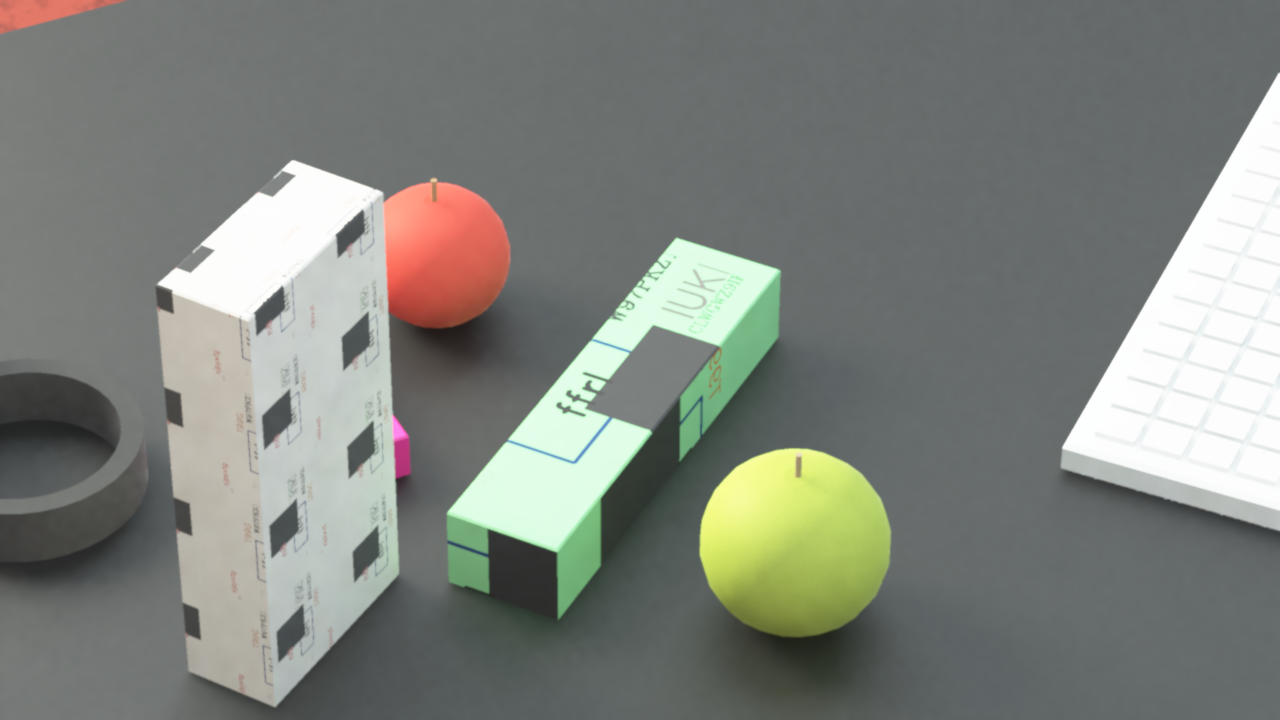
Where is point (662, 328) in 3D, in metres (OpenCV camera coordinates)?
(0.009, -0.012, 1.611)

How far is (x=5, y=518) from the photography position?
154.1 centimetres

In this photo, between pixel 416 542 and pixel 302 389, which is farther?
pixel 416 542

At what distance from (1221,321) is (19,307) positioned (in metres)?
0.487

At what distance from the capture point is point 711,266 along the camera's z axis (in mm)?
1642

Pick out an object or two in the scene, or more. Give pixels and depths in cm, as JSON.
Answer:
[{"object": "box", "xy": [613, 429], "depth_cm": 156.2}]

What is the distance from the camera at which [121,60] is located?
1.814 meters

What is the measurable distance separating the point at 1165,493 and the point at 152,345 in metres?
0.410

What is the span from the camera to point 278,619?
1472 mm

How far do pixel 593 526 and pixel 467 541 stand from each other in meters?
0.048

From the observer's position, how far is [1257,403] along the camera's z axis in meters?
1.606

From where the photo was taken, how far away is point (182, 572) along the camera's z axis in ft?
4.842

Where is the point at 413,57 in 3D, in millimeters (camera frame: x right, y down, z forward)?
(-100, -134, 1817)

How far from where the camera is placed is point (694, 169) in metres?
1.753

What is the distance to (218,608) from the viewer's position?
58.14 inches

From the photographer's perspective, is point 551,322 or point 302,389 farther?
point 551,322

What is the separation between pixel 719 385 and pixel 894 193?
0.549 ft

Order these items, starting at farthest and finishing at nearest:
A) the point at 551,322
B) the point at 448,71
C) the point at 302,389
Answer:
the point at 448,71
the point at 551,322
the point at 302,389
